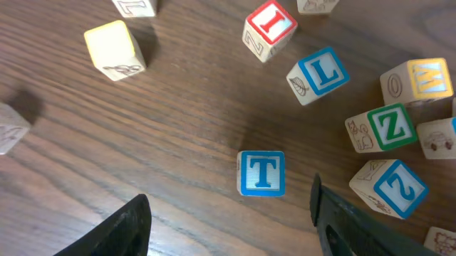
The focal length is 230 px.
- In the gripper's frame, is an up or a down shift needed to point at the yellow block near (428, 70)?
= up
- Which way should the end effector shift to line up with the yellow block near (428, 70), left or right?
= right
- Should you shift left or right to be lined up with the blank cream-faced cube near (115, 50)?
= left
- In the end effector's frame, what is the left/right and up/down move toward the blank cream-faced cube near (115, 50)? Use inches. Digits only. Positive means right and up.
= [-3.2, 2.1]
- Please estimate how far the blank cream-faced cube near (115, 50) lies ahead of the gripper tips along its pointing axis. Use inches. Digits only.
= 4.0
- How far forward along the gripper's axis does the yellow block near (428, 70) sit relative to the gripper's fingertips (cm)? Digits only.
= 10.1
